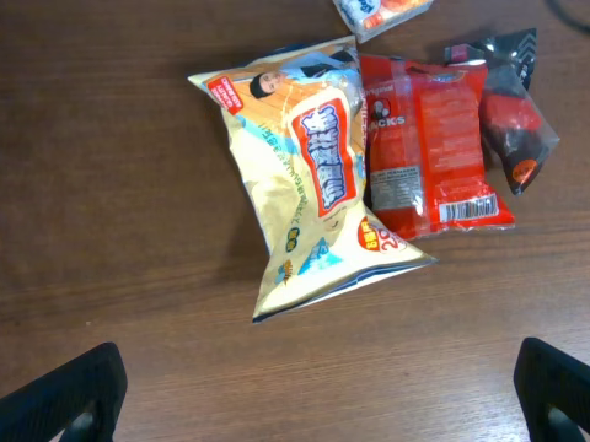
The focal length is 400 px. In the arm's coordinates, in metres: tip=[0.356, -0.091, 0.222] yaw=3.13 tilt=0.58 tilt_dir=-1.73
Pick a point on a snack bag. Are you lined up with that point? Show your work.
Snack bag: pixel (290, 97)
Spot straight below the gripper: (295, 300)
Gap right in the picture ≈ -0.006 m
Gap up in the picture ≈ 0.143 m
Picture right, in the arm's axes = (cos(yaw), sin(yaw)) = (cos(3.13), sin(3.13)) = (-1.000, 0.012)
Picture up, in the arm's axes = (-sin(yaw), cos(yaw)) = (-0.012, -1.000)
Move = gap right × picture right + gap up × picture up = -0.006 × (-1.000, 0.012) + 0.143 × (-0.012, -1.000) = (0.004, -0.143) m
Target = tip + move = (0.356, -0.091) + (0.004, -0.143) = (0.360, -0.234) m
Length of the move = √(0.004² + (-0.143)²) = 0.143 m
Lined up (within 0.02 m)? 0.143 ≥ 0.02, so no
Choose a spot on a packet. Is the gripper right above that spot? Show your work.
Packet: pixel (520, 135)
Spot straight below the gripper: (295, 300)
Gap right in the picture ≈ 0.184 m
Gap up in the picture ≈ 0.133 m
Picture right, in the arm's axes = (cos(yaw), sin(yaw)) = (cos(3.13), sin(3.13)) = (-1.000, 0.012)
Picture up, in the arm's axes = (-sin(yaw), cos(yaw)) = (-0.012, -1.000)
Move = gap right × picture right + gap up × picture up = 0.184 × (-1.000, 0.012) + 0.133 × (-0.012, -1.000) = (-0.186, -0.131) m
Target = tip + move = (0.356, -0.091) + (-0.186, -0.131) = (0.170, -0.222) m
Length of the move = √((-0.186)² + (-0.131)²) = 0.228 m
Lined up (within 0.02 m)? 0.228 ≥ 0.02, so no
